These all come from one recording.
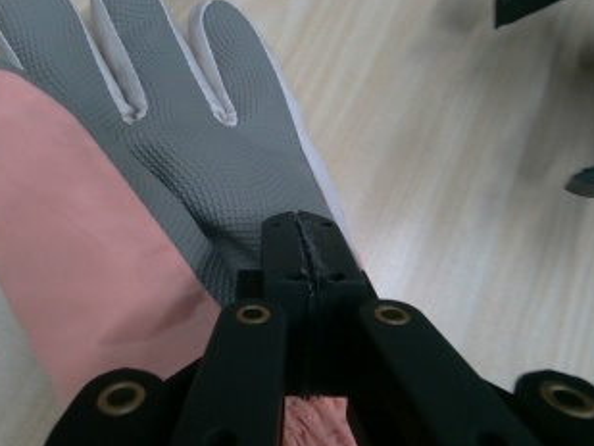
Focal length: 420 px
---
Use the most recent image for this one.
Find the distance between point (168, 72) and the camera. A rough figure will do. Approx. 5 inches.
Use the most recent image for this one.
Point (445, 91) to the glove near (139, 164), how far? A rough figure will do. Approx. 6 inches.
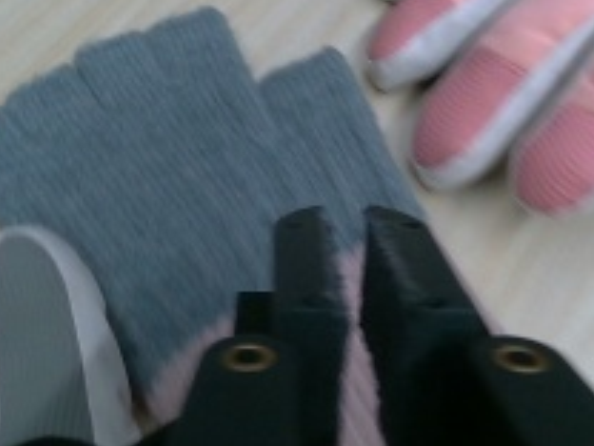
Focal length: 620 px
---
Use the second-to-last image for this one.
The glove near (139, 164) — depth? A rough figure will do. Approx. 4 inches.
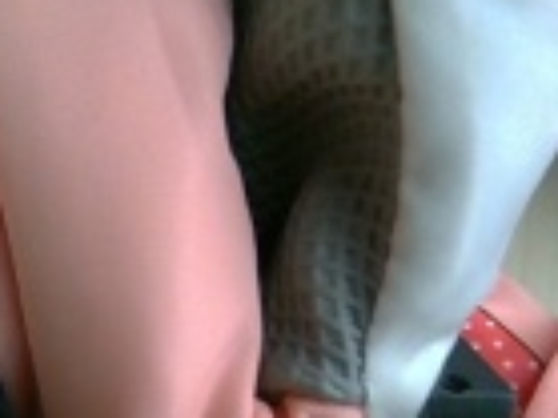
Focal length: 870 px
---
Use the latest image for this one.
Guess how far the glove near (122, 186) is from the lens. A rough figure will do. Approx. 3 inches.
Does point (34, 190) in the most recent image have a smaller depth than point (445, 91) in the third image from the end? Yes.
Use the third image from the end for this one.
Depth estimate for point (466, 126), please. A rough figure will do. Approx. 8 inches.
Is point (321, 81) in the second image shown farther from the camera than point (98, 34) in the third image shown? Yes.
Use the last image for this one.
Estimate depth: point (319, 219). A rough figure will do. Approx. 3 inches.
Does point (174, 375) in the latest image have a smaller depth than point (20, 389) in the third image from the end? Yes.
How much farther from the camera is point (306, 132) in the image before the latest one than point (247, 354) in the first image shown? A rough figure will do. 5 inches.
